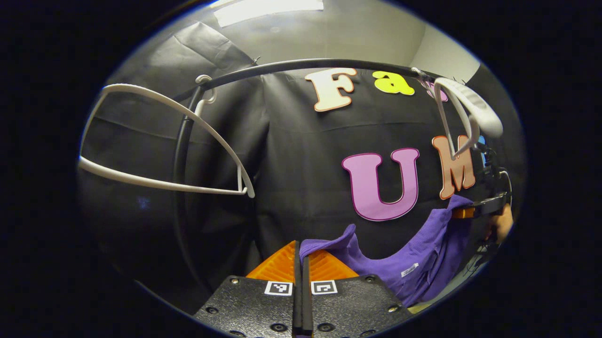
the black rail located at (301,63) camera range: 149 mm
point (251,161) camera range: 466 mm
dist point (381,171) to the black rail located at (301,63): 446 mm
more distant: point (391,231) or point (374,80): point (374,80)
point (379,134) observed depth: 487 mm
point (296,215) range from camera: 464 mm
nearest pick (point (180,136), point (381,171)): point (180,136)
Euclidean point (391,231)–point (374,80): 774 mm
